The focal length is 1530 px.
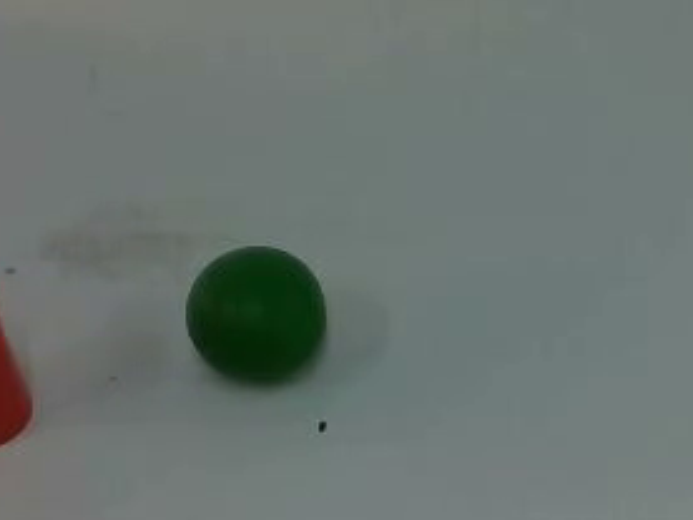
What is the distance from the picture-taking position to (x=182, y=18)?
0.642 meters

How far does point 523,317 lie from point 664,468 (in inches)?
3.04

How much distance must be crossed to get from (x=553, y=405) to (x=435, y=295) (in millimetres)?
63

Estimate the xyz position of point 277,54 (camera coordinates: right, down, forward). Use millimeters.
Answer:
(-27, -82, 623)

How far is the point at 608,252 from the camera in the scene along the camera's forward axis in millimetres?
535

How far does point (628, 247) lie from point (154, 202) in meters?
0.172

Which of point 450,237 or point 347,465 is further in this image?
point 450,237

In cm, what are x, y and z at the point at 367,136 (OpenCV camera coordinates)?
(0.8, -4.6, 58.5)

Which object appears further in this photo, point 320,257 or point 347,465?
point 320,257

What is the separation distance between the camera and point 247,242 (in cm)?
54.9

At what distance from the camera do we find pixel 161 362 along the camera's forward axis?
1.679ft

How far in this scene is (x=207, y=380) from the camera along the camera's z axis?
1.654 feet

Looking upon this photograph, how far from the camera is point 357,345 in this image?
1.678 ft

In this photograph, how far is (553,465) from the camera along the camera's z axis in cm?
47.0

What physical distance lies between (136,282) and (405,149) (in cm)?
11.4

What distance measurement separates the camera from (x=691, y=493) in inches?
18.09

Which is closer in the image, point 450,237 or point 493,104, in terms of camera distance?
point 450,237

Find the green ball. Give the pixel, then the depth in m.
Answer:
(257, 312), 0.478 m
